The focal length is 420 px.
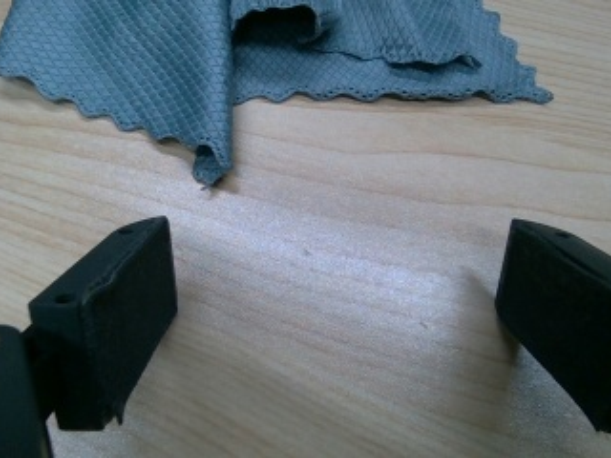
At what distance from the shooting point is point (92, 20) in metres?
0.137

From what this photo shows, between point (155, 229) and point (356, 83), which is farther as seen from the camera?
point (356, 83)

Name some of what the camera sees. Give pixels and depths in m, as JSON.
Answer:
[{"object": "cloth", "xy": [186, 58], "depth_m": 0.125}]

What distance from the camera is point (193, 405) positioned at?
9.0cm

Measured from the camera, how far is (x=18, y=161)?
120 millimetres

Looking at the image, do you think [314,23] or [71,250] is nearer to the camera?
[71,250]

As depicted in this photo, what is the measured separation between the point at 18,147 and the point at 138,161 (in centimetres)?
3.7

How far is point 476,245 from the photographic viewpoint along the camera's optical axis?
0.357 feet

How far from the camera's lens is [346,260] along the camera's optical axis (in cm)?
10.7

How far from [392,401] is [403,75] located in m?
0.099

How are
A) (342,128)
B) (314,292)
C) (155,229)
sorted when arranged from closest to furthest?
(155,229), (314,292), (342,128)

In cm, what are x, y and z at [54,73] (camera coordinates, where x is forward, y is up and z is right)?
(13.2, 5.0, -8.1)

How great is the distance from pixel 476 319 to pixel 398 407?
2.9cm

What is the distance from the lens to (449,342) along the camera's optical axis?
9.7 centimetres

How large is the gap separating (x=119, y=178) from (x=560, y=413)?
0.125 meters

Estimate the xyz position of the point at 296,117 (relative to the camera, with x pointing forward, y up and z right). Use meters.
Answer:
(0.128, 0.035, -0.003)

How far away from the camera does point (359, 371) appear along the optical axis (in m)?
0.094

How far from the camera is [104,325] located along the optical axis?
63 mm
